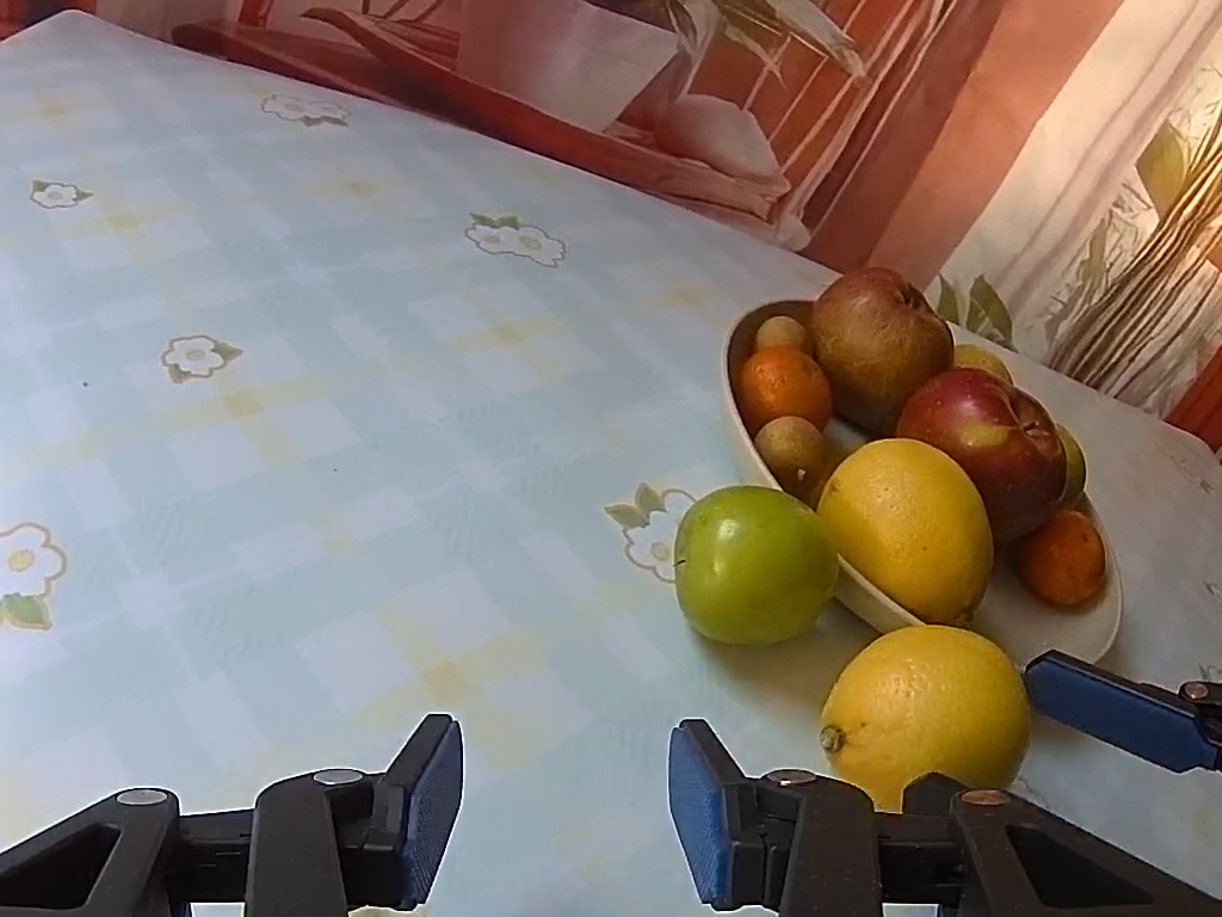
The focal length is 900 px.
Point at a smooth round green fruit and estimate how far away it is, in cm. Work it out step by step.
Location: (754, 551)
Edges: (757, 487), (757, 644)
Apparent size = 644 - 487 = 157 px
True size ≈ 4.3 cm
Depth = focal length × true size / apparent size = 900 × 4.3 / 157 = 24.6 cm
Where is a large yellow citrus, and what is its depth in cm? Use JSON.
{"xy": [900, 512], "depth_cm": 25.6}
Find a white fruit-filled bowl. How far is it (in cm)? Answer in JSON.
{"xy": [1019, 621], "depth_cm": 31.5}
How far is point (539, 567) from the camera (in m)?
0.256
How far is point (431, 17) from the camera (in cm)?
50.0
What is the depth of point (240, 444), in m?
0.246
